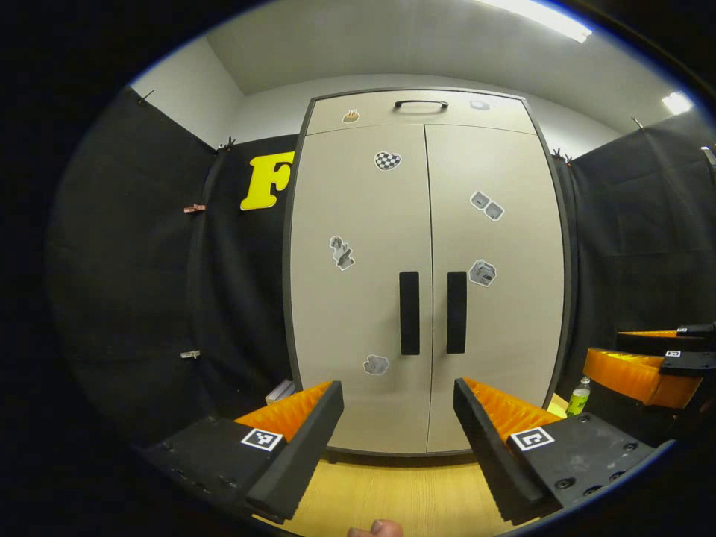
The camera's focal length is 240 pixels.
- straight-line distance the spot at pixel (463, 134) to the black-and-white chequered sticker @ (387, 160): 17.0 cm.
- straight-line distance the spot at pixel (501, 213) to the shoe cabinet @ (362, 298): 29.8 cm.
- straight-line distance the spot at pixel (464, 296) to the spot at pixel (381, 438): 38.5 cm.
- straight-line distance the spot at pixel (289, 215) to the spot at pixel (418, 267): 26.6 cm.
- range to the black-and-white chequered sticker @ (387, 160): 40.1 cm.
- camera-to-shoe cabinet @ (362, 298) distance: 39.9 cm.
